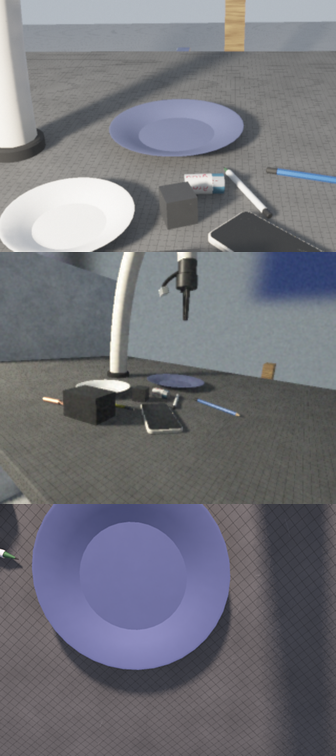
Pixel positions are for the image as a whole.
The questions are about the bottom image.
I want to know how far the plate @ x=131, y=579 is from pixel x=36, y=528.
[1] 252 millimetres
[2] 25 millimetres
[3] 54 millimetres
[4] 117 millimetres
4
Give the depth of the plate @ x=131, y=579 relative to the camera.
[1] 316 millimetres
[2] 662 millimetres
1
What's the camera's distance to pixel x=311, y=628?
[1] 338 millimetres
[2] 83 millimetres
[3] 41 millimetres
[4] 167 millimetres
1
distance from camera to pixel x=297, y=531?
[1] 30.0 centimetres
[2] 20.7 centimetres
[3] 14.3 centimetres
1
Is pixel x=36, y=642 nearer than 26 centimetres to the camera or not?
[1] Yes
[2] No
2
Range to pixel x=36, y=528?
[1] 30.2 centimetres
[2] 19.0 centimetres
1
